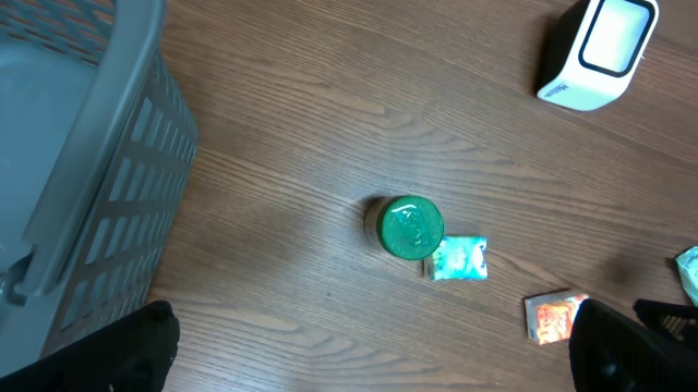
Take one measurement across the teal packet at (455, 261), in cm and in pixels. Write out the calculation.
Physical size ≈ 4.8 cm
Edges: (455, 236), (455, 278)
Size in the image = 278 - 236 = 42 px
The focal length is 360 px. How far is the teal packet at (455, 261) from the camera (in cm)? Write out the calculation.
Depth = focal length × physical size / size in the image = 360 × 4.8 / 42 = 41.1 cm
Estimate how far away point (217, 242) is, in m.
0.405
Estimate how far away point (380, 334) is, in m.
0.431
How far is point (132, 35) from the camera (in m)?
0.136
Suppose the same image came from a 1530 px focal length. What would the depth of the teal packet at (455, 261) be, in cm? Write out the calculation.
Depth = focal length × physical size / size in the image = 1530 × 4.8 / 42 = 174.9 cm
